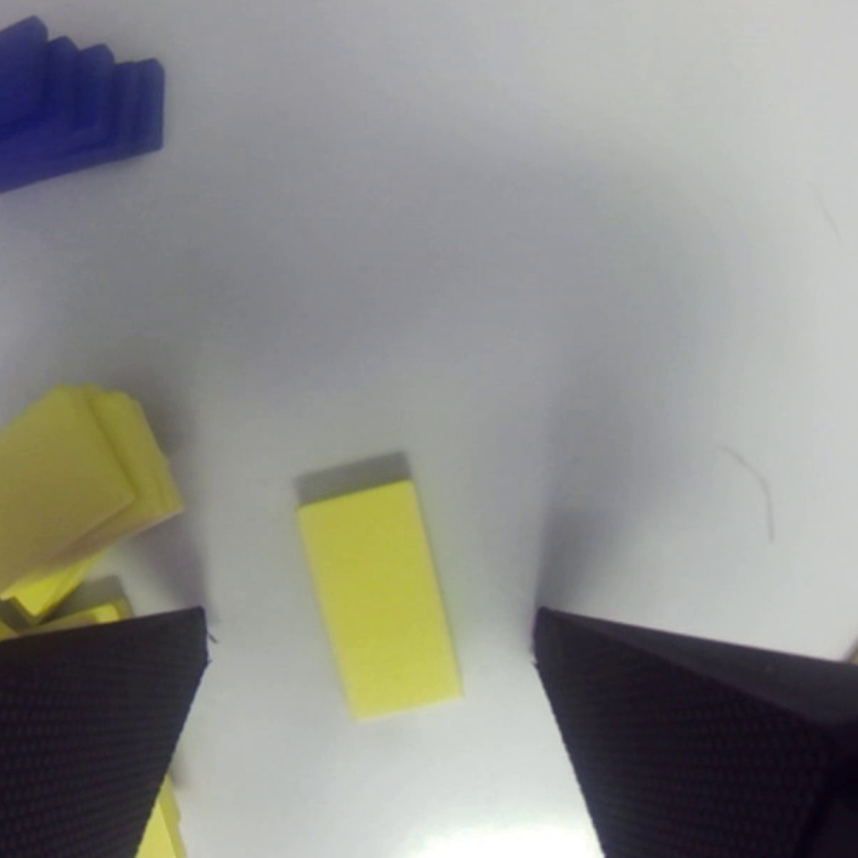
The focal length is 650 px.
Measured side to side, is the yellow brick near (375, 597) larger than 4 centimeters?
no
